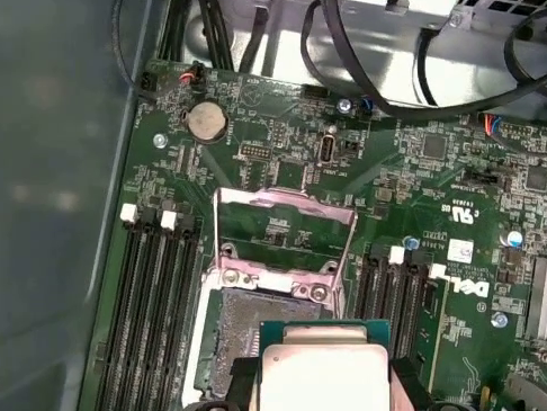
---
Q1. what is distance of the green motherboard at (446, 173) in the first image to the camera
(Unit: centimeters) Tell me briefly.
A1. Looks like 23.6 cm.

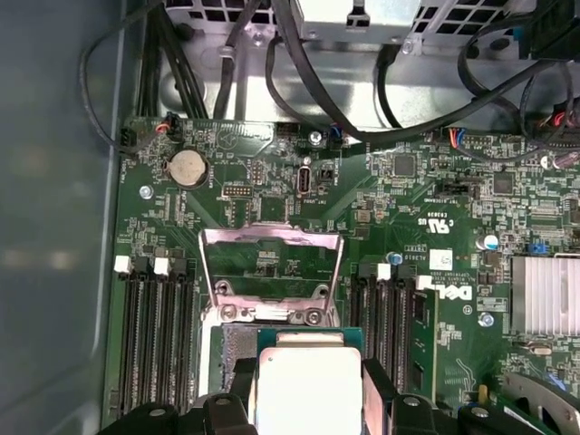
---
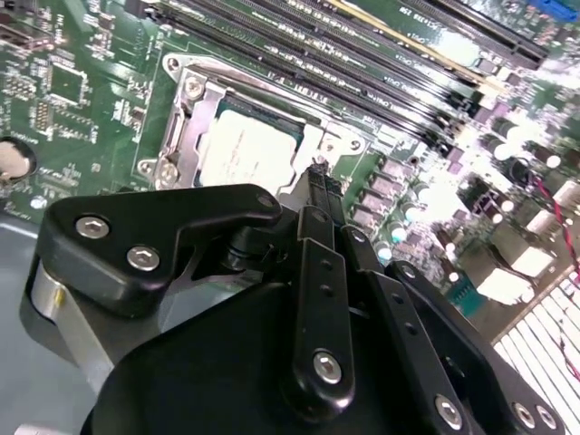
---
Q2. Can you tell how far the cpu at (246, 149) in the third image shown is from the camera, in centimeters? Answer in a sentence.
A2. It's about 17.5 cm away.

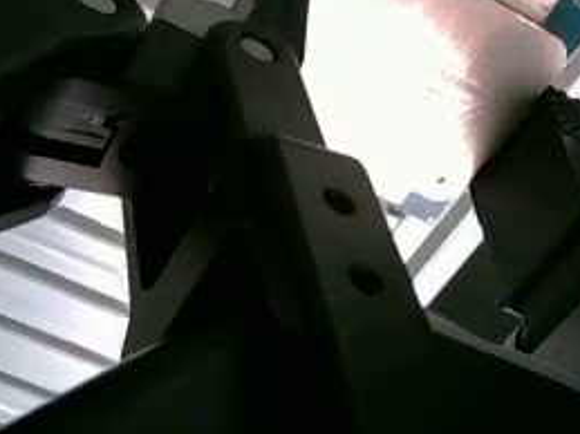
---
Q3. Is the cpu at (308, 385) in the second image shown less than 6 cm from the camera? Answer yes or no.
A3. No.

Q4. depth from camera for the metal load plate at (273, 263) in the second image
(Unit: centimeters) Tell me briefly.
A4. Estimated at 20.2 cm.

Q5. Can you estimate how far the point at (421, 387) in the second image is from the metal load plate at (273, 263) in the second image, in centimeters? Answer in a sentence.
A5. It's about 9.9 cm.

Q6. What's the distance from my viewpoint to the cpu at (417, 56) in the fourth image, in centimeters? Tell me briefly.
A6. 14.0 cm.

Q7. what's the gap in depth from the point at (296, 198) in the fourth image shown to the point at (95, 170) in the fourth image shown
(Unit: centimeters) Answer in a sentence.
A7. That's about 2.4 cm.

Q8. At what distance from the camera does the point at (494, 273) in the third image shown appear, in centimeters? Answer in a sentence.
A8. It's about 18.4 cm away.

